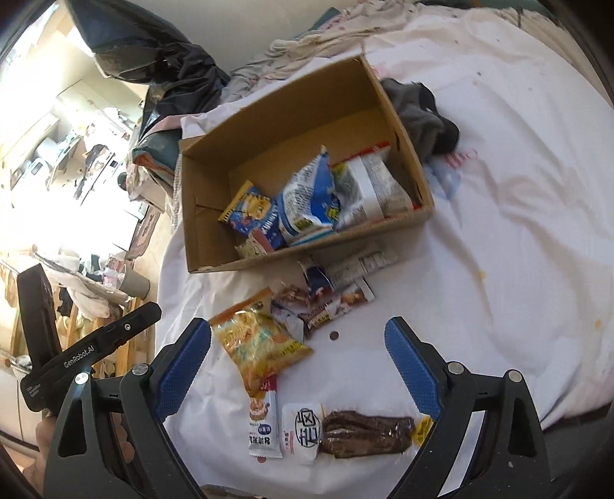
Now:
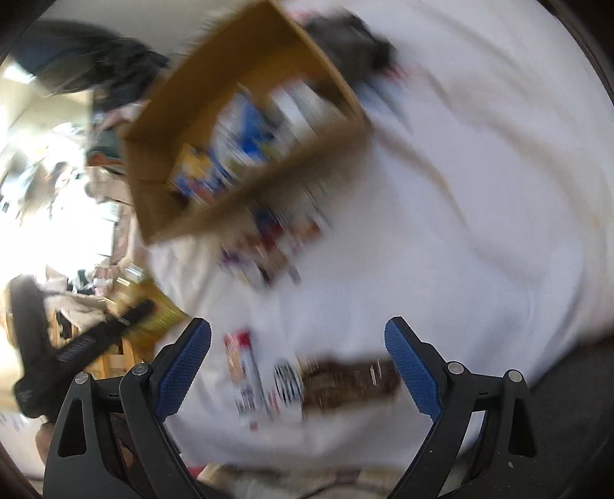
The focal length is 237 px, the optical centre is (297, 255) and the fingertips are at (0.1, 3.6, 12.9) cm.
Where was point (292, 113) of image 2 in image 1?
[364, 185]
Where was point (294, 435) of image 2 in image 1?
[302, 472]
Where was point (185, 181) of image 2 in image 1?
[239, 217]
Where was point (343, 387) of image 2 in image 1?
[359, 433]
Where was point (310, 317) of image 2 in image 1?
[341, 374]
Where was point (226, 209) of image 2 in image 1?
[279, 257]
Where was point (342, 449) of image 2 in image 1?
[345, 490]
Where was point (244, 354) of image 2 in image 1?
[269, 395]
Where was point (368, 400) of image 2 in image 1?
[381, 454]
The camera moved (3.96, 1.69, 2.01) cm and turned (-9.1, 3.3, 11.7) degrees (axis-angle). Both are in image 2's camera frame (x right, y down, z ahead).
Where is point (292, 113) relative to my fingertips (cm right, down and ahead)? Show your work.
Same point in image 1: (364, 185)
Lens distortion: too large to triangulate
Depth by eye ≈ 18.4 cm
Right of the camera ≈ -0.4 cm
Down from the camera ≈ -12.6 cm
From the fingertips = (right, down, depth) - fingertips = (-0.4, -12.6, 18.4) - (0.1, 3.6, 12.9) = (-0.5, -16.2, 5.5) cm
Would the fingertips close on that exact spot? no
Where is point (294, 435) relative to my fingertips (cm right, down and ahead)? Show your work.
Same point in image 1: (302, 472)
Lens distortion: too large to triangulate
Depth by eye ≈ 18.0 cm
Right of the camera ≈ -0.2 cm
Down from the camera ≈ 17.3 cm
From the fingertips = (right, down, depth) - fingertips = (-0.2, 17.3, 18.0) - (0.1, 3.6, 12.9) = (-0.3, 13.7, 5.1) cm
Would the fingertips close on that exact spot? no
